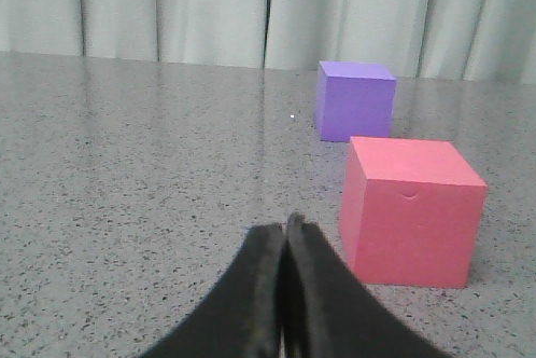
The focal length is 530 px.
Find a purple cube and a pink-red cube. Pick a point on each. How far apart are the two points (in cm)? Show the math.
Purple cube: at (354, 93), depth ~ 45.8 cm
Pink-red cube: at (414, 195), depth ~ 26.3 cm
Offset in the image plane ~ 6.8 cm
Depth offset = 45.8 - 26.3 = 19.5 cm
Distance = sqrt(offset in the image plane**2 + depth offset**2) = sqrt(6.8**2 + 19.5**2) = 20.7 cm
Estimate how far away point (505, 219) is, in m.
0.360
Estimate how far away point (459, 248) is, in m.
0.273
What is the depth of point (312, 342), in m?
0.069
